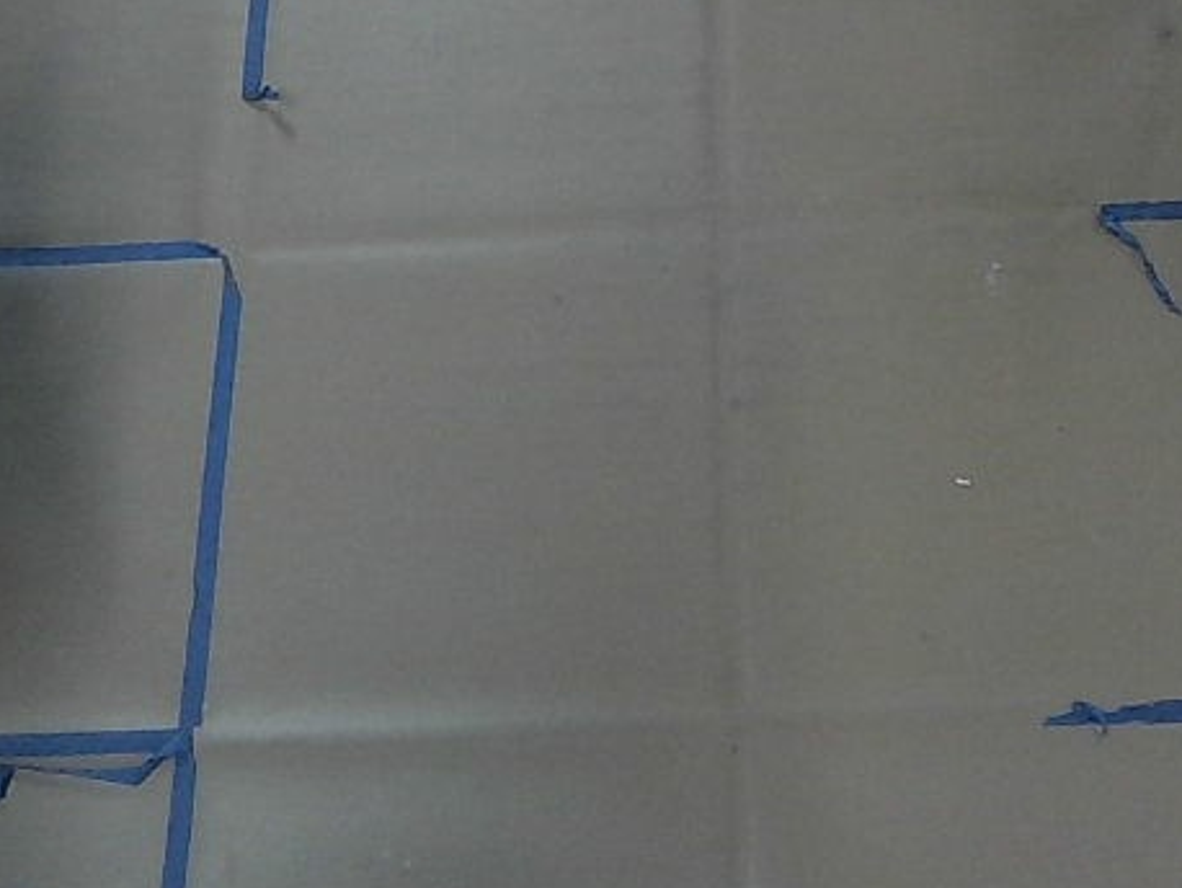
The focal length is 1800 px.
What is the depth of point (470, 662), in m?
0.803
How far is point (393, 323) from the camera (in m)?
0.874
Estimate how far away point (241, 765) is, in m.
0.793
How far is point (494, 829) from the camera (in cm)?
77.2
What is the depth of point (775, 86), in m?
0.914
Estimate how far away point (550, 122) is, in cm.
91.3
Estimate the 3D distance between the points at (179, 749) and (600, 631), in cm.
19.2
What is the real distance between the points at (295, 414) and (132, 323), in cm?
9.8
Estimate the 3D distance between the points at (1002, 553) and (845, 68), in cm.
26.0
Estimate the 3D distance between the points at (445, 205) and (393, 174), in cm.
3.2
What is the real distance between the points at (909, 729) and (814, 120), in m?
0.303
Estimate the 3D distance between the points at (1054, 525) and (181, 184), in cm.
46.0
